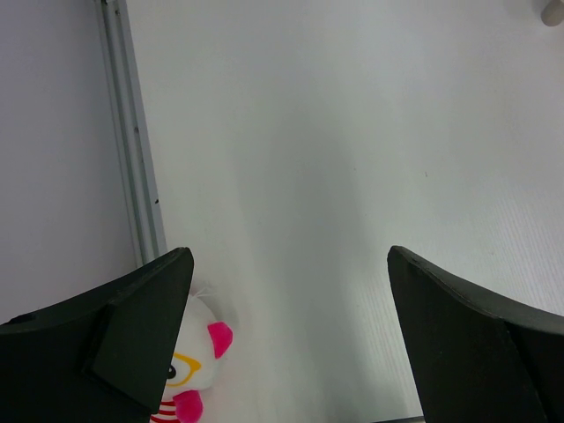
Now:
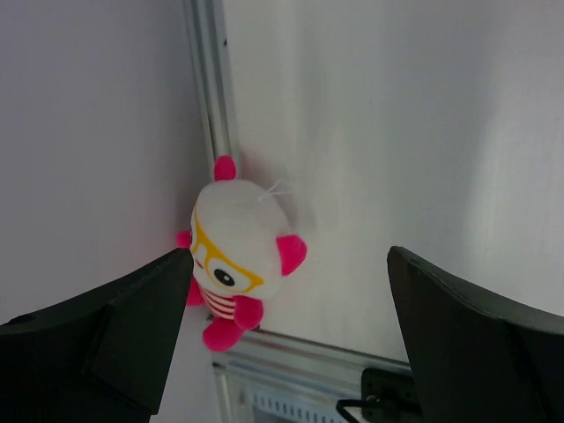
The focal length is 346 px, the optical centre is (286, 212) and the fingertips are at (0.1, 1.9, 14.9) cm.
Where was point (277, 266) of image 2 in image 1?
[210, 350]
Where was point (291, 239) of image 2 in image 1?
[219, 325]
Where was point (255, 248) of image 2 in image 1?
[192, 335]
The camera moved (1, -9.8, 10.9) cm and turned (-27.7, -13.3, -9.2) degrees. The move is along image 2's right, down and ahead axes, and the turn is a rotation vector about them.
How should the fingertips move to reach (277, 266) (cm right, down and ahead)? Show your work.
In image 1: (210, 350)
Lens distortion: small
Corrected for the turn = (210, 350) rotated by (27.7, 13.3, 9.2) degrees = (289, 168)
Disparity in y = 168 - 266 = -98 px
Pixels from centre = 168 - 212 = -44 px
Depth = (focal length · move down - pixels from centre · move ahead) / disparity = (346 · (-9.8) - (-44) · 10.9) / (-98) = (-3390.8 - (-479.6)) / (-98) = -2911.2 / (-98) = 29.7 cm
Right of the camera = (x - centre x) · depth / focal length = (277 - 286) · 29.7 / 346 = -0.8 cm
Down from the camera = (y - centre y) · depth / focal length = (266 - 212) · 29.7 / 346 = 4.6 cm
From the fingertips = (right, down, depth) - fingertips = (-0.8, 4.6, 29.7) - (0.1, 1.9, 14.9) = (-0.9, 2.7, 14.8) cm
Would the fingertips close on that exact spot? no
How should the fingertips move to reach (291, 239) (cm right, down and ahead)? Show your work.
In image 1: (219, 325)
Lens distortion: small
Corrected for the turn = (219, 325) rotated by (27.7, 13.3, 9.2) degrees = (299, 148)
Disparity in y = 148 - 239 = -91 px
Pixels from centre = 148 - 212 = -64 px
Depth = (focal length · move down - pixels from centre · move ahead) / disparity = (346 · (-9.8) - (-64) · 10.9) / (-91) = (-3390.8 - (-697.6)) / (-91) = -2693.2 / (-91) = 29.6 cm
Right of the camera = (x - centre x) · depth / focal length = (291 - 286) · 29.6 / 346 = 0.4 cm
Down from the camera = (y - centre y) · depth / focal length = (239 - 212) · 29.6 / 346 = 2.3 cm
From the fingertips = (right, down, depth) - fingertips = (0.4, 2.3, 29.6) - (0.1, 1.9, 14.9) = (0.3, 0.4, 14.7) cm
Would the fingertips close on that exact spot? no
